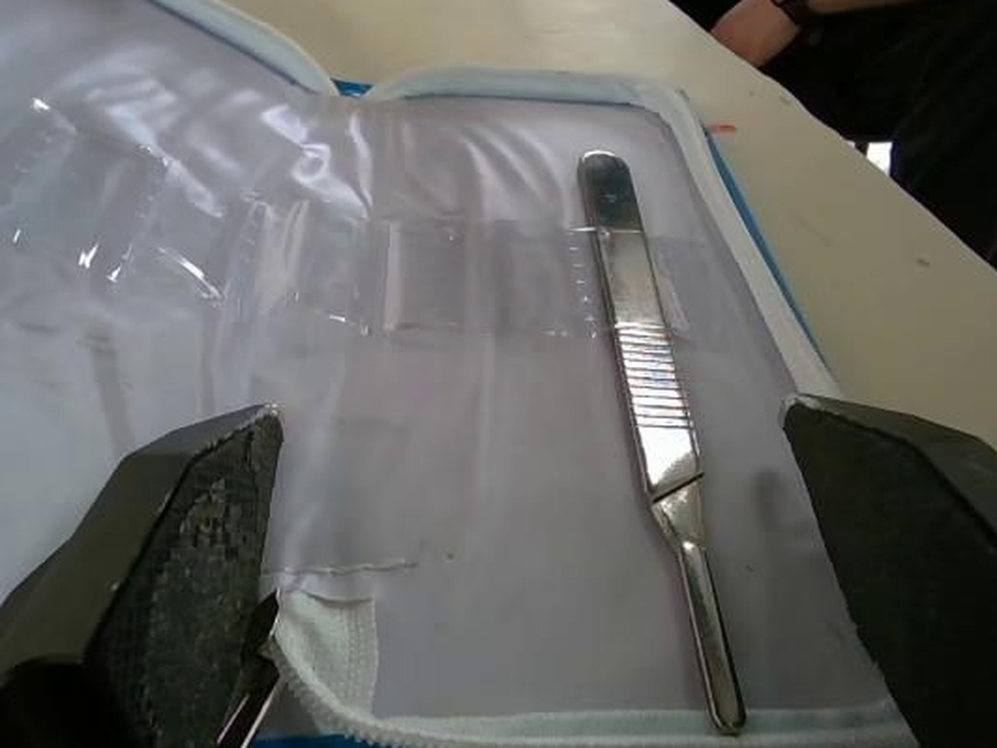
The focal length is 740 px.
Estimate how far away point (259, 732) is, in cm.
8.0
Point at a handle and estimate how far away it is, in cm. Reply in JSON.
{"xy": [724, 700], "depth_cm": 8.5}
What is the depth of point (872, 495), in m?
0.079
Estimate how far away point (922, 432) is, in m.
0.076
